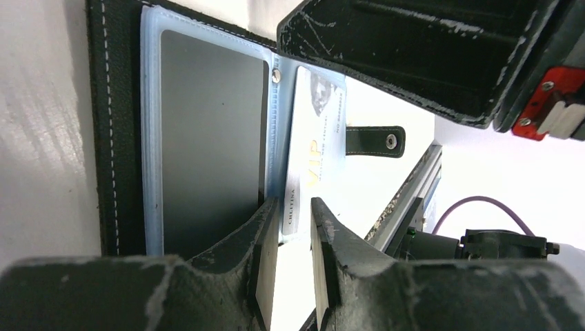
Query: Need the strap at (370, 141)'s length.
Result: Around 38mm, longest side.
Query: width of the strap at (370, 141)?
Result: 19mm
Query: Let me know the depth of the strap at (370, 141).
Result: I'd say 194mm.
